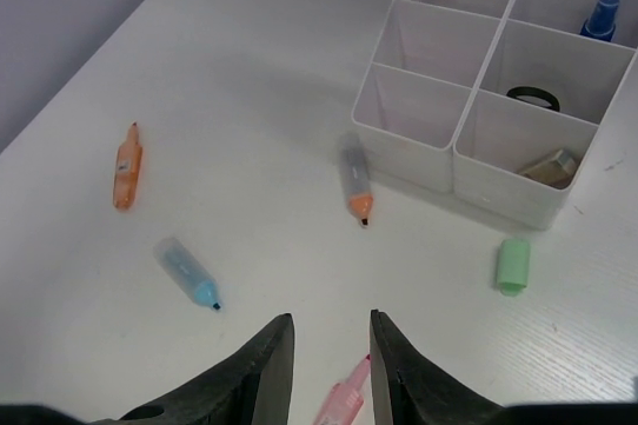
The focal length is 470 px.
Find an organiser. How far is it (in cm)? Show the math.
Location: (440, 125)
Edge pixels: (385, 24), (608, 105)
Size in pixels = √((608 - 385)² + (105 - 24)²) = 237 px
Real size ≈ 19.4 cm
Depth = focal length × real size / size in pixels = 470 × 19.4 / 237 = 38.5 cm
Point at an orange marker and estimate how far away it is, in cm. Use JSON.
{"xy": [128, 153], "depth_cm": 52.7}
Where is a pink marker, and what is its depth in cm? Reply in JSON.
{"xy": [340, 407], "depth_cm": 37.0}
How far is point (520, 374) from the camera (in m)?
0.359
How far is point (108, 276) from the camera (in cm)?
48.1
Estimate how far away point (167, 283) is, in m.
0.462
